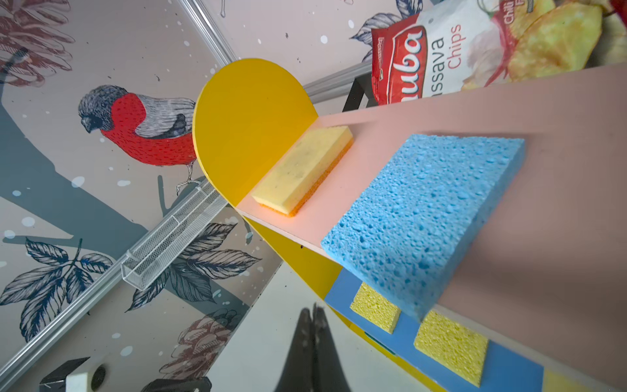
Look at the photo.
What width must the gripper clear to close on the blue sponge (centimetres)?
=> 7.6 cm
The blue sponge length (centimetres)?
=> 12.0 cm
